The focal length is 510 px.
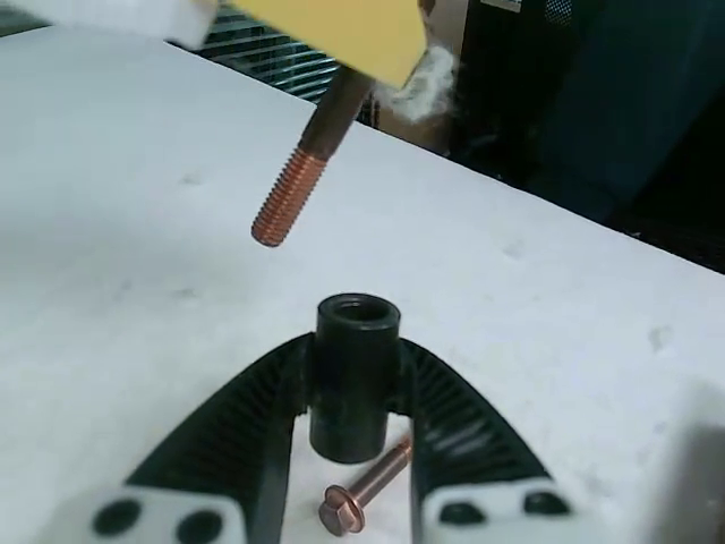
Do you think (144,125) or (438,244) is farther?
(144,125)

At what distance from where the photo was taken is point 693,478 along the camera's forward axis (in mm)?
252

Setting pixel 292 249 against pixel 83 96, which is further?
pixel 83 96

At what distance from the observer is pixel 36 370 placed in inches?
9.70

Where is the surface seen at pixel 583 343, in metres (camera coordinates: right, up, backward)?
(0.132, -0.045, -0.320)

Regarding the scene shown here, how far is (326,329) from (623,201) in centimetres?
43.7

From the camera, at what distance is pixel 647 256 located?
1.381 ft

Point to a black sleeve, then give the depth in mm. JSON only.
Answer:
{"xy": [354, 375], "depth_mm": 119}

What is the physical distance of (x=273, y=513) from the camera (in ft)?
0.29

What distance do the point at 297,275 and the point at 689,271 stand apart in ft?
1.03

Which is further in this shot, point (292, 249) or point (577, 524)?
point (292, 249)

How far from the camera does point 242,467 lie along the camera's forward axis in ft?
0.28

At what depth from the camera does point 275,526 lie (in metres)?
0.09

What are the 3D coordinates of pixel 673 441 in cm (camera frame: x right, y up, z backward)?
(15.7, -8.9, -26.9)

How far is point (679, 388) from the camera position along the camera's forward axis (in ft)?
0.99

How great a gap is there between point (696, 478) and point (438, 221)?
241mm

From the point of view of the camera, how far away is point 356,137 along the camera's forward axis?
521 millimetres

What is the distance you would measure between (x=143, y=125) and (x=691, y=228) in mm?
599
